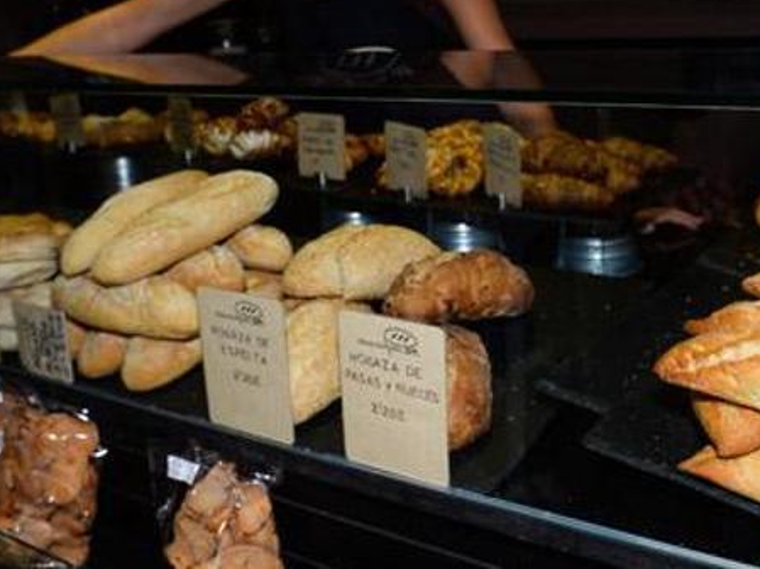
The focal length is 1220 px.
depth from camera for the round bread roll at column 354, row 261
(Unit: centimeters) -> The round bread roll at column 354, row 261 lies at roughly 113.2cm from the camera.
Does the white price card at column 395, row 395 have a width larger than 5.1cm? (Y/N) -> Y
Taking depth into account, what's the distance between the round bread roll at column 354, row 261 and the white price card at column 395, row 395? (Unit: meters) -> The distance from the round bread roll at column 354, row 261 to the white price card at column 395, row 395 is 0.199m.
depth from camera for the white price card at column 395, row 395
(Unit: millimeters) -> The white price card at column 395, row 395 lies at roughly 960mm from the camera.
